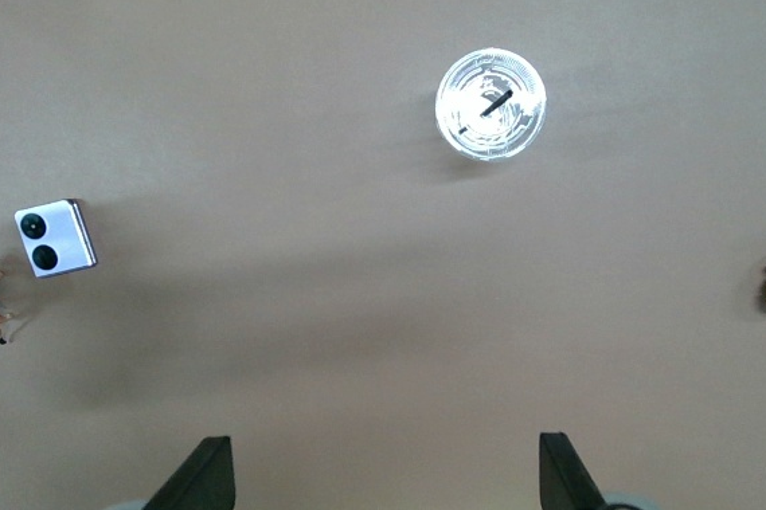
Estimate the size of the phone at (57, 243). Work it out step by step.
Real size ≈ 8.4 cm
Opposite edges: (45, 206), (67, 272)
Size in the image = sqrt((67 - 45)^2 + (272 - 206)^2) = 70 px
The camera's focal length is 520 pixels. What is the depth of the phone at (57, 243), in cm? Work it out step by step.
Depth = focal length * real size / size in the image = 520 * 8.4 / 70 = 62.4 cm
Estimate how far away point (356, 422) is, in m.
0.678
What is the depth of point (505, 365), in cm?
65.3
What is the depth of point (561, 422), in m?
0.662
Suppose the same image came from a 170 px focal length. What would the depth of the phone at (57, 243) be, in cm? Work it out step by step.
Depth = focal length * real size / size in the image = 170 * 8.4 / 70 = 20.4 cm
